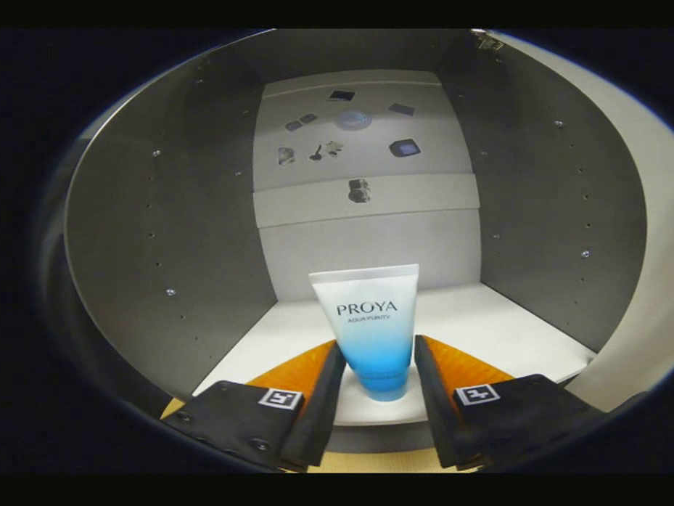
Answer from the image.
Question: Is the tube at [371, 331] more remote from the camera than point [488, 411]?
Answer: Yes

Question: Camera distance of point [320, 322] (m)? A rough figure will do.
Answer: 0.31 m

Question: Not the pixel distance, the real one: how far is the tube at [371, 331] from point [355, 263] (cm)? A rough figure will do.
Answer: 27 cm

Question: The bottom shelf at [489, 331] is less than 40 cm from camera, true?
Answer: Yes

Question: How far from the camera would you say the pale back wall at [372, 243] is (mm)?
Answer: 383 mm

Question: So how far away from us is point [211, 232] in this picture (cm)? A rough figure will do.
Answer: 27 cm

